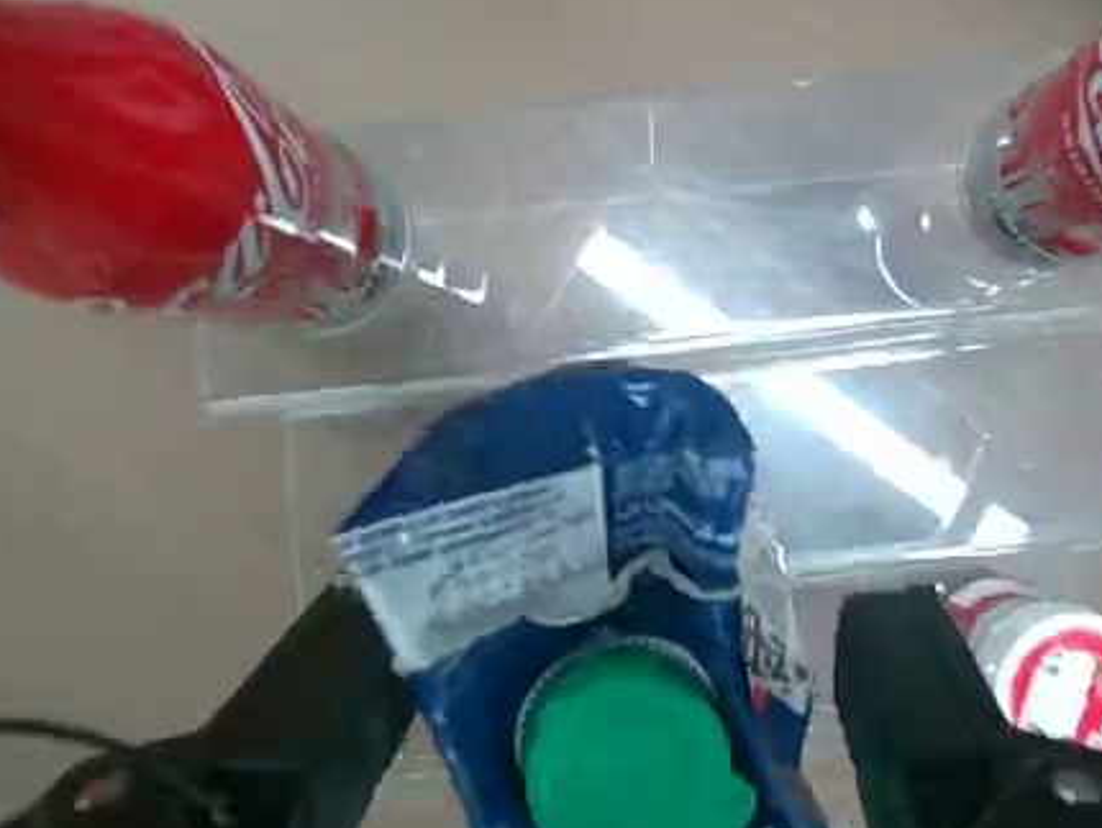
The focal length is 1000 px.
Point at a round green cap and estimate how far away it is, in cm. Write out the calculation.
Pixel: (618, 775)
Endpoints: (532, 820), (724, 723)
Span in the image = √((724 − 532)² + (820 − 723)²) = 215 px
Actual span ≈ 3.0 cm
Depth = focal length × actual span ÷ span in the image = 1000 × 3.0 ÷ 215 = 14.0 cm
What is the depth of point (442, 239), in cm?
28.1
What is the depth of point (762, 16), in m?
0.442
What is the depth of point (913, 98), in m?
0.287
